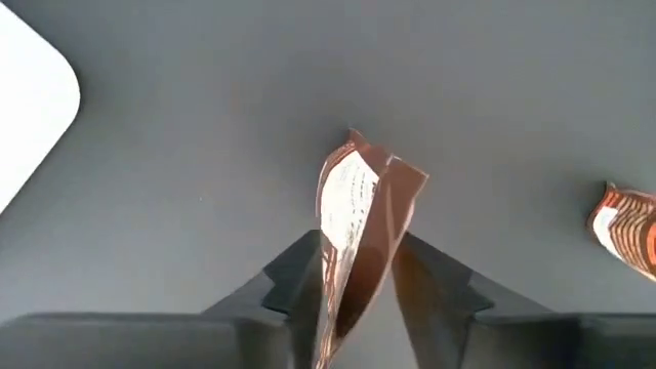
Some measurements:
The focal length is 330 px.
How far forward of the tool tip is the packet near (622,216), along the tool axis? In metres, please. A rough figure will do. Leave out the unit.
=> 0.07
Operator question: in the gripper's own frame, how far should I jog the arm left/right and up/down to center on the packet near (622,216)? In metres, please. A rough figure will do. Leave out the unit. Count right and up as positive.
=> (+0.15, -0.02)
